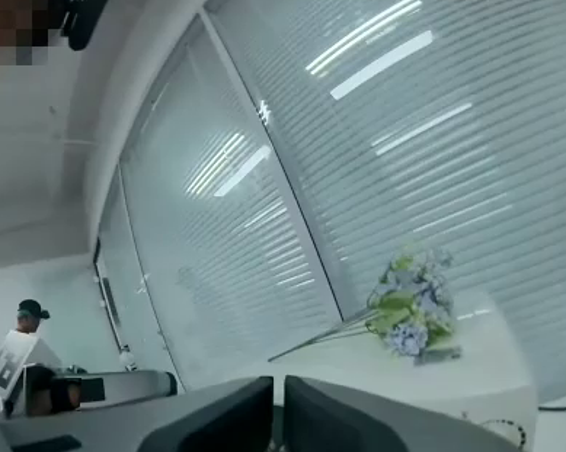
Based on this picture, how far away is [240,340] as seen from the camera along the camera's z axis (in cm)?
66.3

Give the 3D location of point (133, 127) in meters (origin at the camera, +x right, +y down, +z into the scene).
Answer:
(-0.944, -0.673, 1.228)

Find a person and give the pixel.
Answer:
(26, 346)

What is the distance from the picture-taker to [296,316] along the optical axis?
53.4 centimetres

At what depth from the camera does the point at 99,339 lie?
2.273m

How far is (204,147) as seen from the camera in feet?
2.481

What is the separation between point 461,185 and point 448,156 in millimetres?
59

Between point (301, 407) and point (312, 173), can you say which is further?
point (312, 173)

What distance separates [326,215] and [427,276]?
28.3 centimetres

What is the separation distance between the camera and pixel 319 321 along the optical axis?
493 mm

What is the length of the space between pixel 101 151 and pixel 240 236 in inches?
85.34

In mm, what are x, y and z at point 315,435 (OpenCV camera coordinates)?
(13, 79, 60)

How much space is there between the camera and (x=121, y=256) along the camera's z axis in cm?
146.8

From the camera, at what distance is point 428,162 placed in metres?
0.378

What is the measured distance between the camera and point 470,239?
0.333 m

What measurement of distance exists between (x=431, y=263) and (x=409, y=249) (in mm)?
147

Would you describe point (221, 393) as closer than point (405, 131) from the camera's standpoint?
Yes

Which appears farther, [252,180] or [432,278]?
[252,180]
